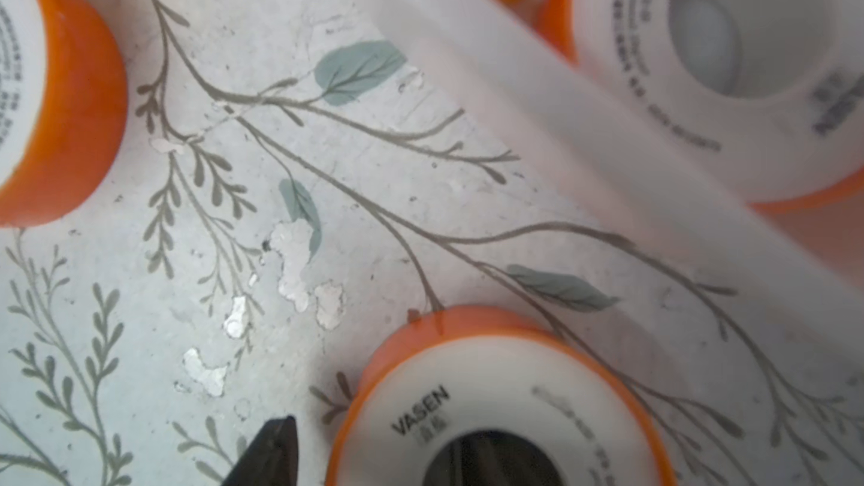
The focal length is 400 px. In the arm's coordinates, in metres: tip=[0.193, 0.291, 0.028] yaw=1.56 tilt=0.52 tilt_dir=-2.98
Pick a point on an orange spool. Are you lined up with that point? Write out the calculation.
Orange spool: pixel (36, 137)
Spot straight below the gripper: (379, 445)
Gap right in the image ≈ -0.079 m
Gap up in the image ≈ 0.067 m
Image right, in the arm's axes = (cos(yaw), sin(yaw)) = (cos(1.56), sin(1.56)) = (0.011, 1.000)
Image up, in the arm's axes = (-sin(yaw), cos(yaw)) = (-1.000, 0.011)
Move = gap right · image right + gap up · image up = -0.079 · (0.011, 1.000) + 0.067 · (-1.000, 0.011) = (-0.068, -0.078) m
Target = tip + move = (0.193, 0.291) + (-0.068, -0.078) = (0.125, 0.213) m
Distance to move = √((-0.068)² + (-0.078)²) = 0.103 m
Lined up (within 0.02 m)? 0.103 ≥ 0.02, so no
